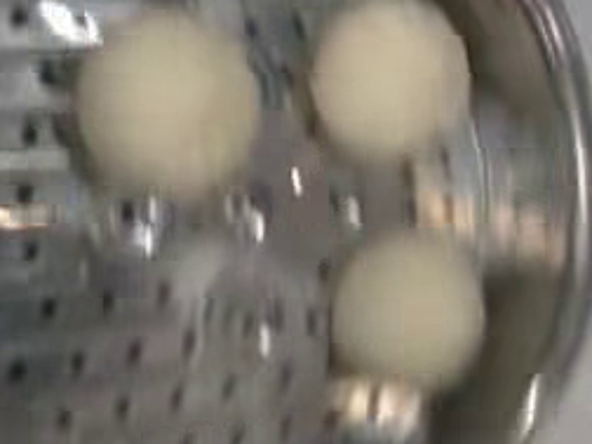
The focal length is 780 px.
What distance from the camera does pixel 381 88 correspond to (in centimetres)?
34.4

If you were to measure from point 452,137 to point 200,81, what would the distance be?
0.138 m

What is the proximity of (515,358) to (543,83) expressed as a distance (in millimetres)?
126

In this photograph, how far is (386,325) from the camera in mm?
353

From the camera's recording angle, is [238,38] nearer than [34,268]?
No

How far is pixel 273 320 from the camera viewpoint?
35.7 centimetres

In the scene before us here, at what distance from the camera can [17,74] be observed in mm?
309

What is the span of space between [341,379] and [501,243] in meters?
0.102

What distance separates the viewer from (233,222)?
351 millimetres

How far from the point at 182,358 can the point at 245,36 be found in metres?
0.147

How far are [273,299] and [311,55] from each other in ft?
0.378

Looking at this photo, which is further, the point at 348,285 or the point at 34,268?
the point at 348,285

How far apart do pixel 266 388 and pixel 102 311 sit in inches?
3.35

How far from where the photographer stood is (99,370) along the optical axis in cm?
32.0

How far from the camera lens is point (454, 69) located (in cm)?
35.6

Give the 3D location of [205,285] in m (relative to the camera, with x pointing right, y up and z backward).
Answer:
(-0.041, -0.029, -0.344)

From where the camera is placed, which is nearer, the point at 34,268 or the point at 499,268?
the point at 34,268

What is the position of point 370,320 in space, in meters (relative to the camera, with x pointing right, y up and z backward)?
(0.034, -0.046, -0.355)

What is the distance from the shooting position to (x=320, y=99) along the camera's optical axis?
1.178ft

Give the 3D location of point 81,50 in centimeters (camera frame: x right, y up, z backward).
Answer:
(-8.9, 7.0, -32.2)

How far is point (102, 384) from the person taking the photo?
0.320 meters
